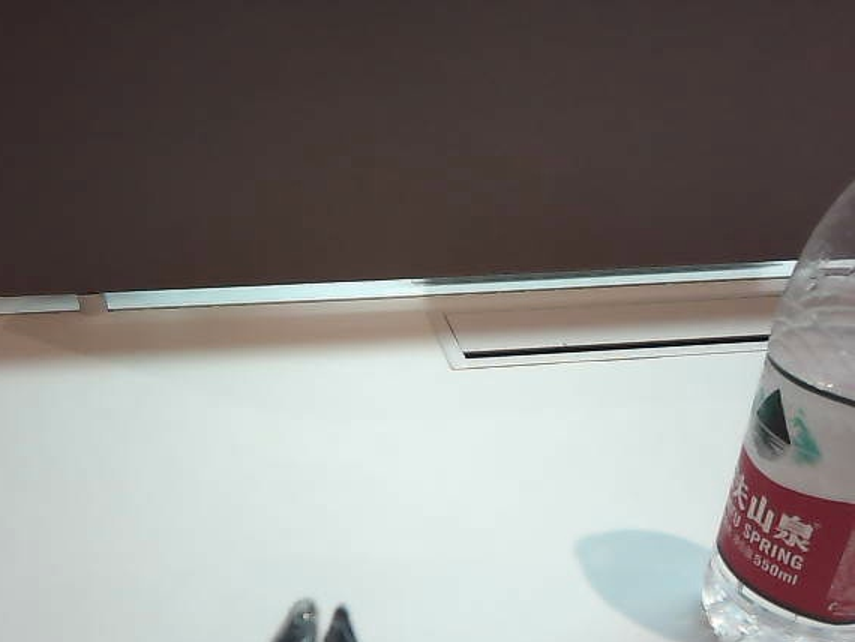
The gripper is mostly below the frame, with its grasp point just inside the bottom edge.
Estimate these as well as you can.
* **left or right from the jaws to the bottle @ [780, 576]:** right
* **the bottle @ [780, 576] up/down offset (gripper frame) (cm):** down 12
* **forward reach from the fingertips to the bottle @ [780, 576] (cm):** 12
